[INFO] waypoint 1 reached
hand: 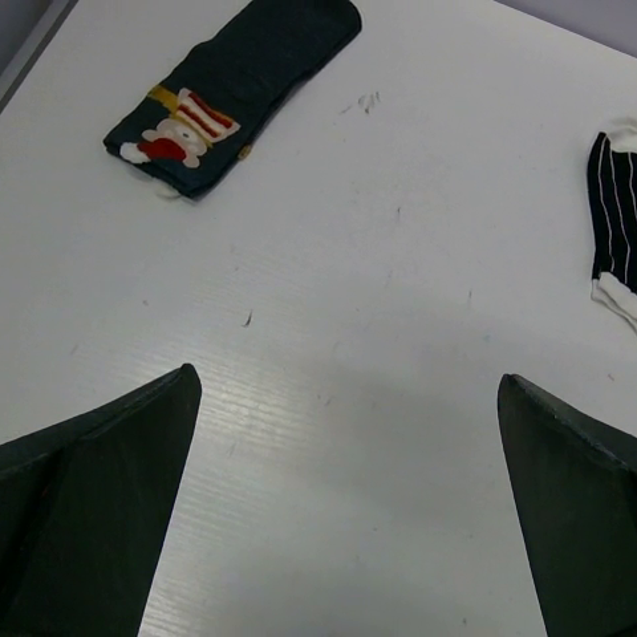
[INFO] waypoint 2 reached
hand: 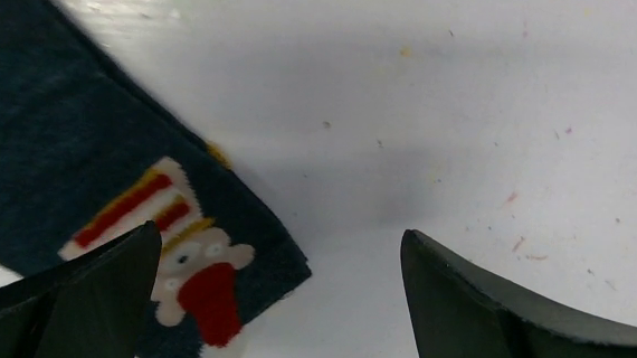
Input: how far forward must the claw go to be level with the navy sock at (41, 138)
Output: 2.5 cm
